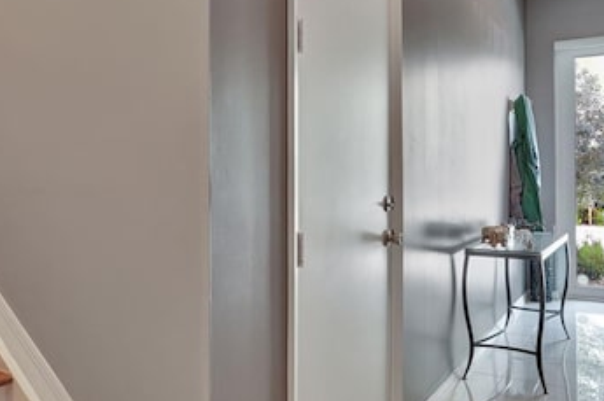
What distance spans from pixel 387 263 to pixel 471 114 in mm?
1784

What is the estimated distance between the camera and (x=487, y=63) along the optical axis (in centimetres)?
418

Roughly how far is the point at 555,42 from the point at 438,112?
3.09 meters

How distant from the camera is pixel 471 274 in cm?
366

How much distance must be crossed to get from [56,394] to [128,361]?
12.6 inches

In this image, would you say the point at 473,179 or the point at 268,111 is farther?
the point at 473,179

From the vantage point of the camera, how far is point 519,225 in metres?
4.63

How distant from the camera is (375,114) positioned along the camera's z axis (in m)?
2.30

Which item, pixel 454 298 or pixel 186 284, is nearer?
pixel 186 284

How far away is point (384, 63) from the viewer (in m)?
2.42

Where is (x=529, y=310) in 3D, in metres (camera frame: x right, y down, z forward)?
(1.90, 0.92, 4.87)

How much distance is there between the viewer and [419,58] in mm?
2800

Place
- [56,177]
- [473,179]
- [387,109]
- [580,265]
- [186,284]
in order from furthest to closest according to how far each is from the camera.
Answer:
[580,265] → [473,179] → [387,109] → [56,177] → [186,284]

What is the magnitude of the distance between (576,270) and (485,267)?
2.00m

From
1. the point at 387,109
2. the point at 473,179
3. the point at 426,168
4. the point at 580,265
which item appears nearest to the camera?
the point at 387,109

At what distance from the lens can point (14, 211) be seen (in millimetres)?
1690

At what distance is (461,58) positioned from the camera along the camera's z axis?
11.6ft

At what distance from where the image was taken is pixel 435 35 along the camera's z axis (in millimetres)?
3061

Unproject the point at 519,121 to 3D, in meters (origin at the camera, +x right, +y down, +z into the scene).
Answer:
(1.78, -0.66, 4.72)

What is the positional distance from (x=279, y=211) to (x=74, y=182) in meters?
0.58

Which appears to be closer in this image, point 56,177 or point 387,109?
point 56,177

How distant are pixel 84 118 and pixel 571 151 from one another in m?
5.05

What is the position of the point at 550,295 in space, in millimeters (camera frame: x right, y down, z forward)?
(2226, 842, 5233)
